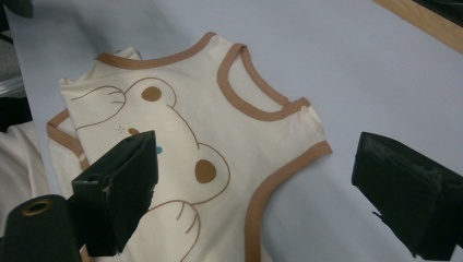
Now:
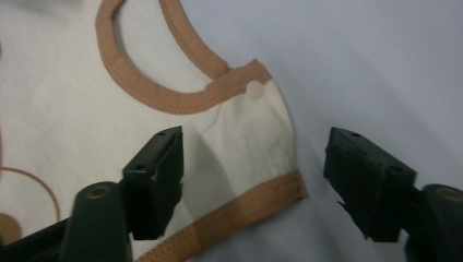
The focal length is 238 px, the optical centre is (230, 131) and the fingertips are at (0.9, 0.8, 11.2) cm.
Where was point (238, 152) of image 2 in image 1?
[302, 134]
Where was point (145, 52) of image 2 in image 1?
[246, 94]
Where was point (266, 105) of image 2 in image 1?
[310, 115]
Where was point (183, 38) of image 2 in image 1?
[264, 88]
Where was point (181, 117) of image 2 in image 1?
[272, 122]
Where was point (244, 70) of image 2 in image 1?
[298, 101]
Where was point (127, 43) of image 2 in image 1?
[234, 89]
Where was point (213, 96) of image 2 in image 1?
[286, 113]
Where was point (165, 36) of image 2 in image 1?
[254, 87]
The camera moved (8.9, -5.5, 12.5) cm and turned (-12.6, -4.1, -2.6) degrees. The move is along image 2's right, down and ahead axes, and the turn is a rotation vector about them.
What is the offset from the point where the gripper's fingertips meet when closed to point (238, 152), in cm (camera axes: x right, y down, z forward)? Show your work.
Match in image 1: (302, 134)
Lens distortion: small
Corrected for the turn = (302, 134) rotated by (12.6, 4.1, 2.6) degrees = (324, 84)
Parallax in x = 324 - 238 = 86 px
Pixels from centre = 324 - 230 = 94 px
Depth = (focal length * move right - pixels from centre * move ahead) / parallax = (238 * 8.9 - 94 * 12.5) / 86 = (2118.2 - 1175) / 86 = 943.2 / 86 = 11.0 cm
Right of the camera = (x - centre x) * depth / focal length = (238 - 230) * 11.0 / 238 = 0.4 cm
Down from the camera = (y - centre y) * depth / focal length = (152 - 131) * 11.0 / 238 = 1.0 cm
From the fingertips = (right, down, depth) - fingertips = (0.4, 1.0, 11.0) - (0.9, 0.8, 11.2) = (-0.5, 0.2, -0.2) cm
If I closed now, would that point be between the fingertips? yes
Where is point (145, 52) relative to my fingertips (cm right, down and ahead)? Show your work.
Match in image 1: (246, 94)
Lens distortion: small
Corrected for the turn = (246, 94) rotated by (12.6, 4.1, 2.6) degrees = (268, 38)
Parallax in x = 268 - 145 = 123 px
Pixels from centre = 268 - 230 = 38 px
Depth = (focal length * move right - pixels from centre * move ahead) / parallax = (238 * 8.9 - 38 * 12.5) / 123 = (2118.2 - 475) / 123 = 1643.2 / 123 = 13.4 cm
Right of the camera = (x - centre x) * depth / focal length = (145 - 230) * 13.4 / 238 = -4.8 cm
Down from the camera = (y - centre y) * depth / focal length = (52 - 131) * 13.4 / 238 = -4.4 cm
From the fingertips = (right, down, depth) - fingertips = (-4.8, -4.4, 13.4) - (0.9, 0.8, 11.2) = (-5.7, -5.2, 2.2) cm
If I closed now, would that point be between the fingertips? no
